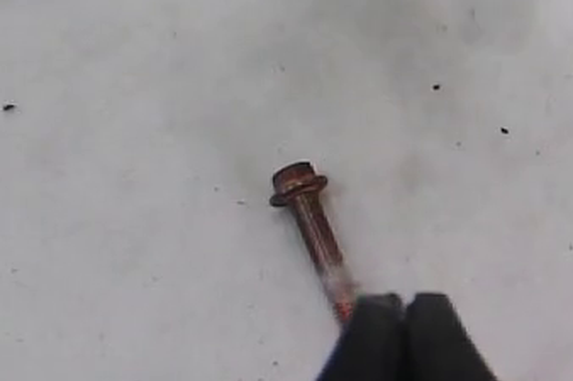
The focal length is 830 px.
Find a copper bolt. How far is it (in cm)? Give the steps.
Position in the image: (297, 187)
Endpoints: (286, 169), (355, 289)
Apparent size = sqrt((355 - 286)**2 + (289 - 169)**2) = 138 px
Actual size ~ 4.6 cm
Depth = focal length * actual size / apparent size = 830 * 4.6 / 138 = 27.7 cm
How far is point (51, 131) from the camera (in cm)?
28.8
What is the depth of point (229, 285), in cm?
27.2
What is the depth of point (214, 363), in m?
0.262
